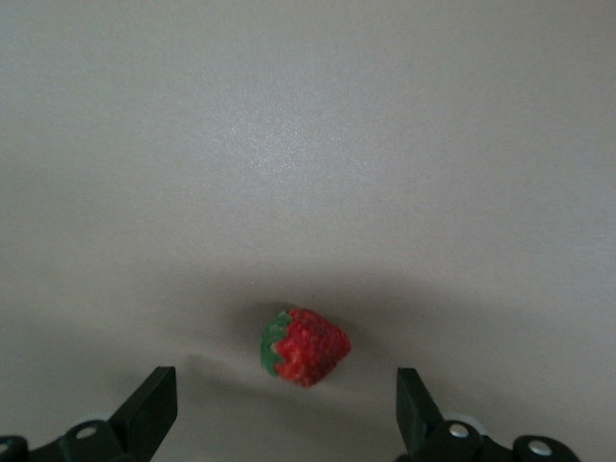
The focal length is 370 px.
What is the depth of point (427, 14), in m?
0.165
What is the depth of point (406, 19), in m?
0.165
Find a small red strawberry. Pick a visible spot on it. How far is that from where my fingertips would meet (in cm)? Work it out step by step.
Where the fingertips would meet: pixel (287, 376), depth ≈ 16.4 cm
Small red strawberry: pixel (303, 346), depth ≈ 14.7 cm
Ahead = object depth - fingertip depth = 14.7 - 16.4 = -1.7 cm
Right of the fingertips ≈ 0.7 cm
Down from the fingertips ≈ -1.9 cm
Total distance = √(ahead² + right² + down²) = √((-1.7)² + 0.7² + (-1.9)²) = 2.6 cm
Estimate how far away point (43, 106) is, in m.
0.172
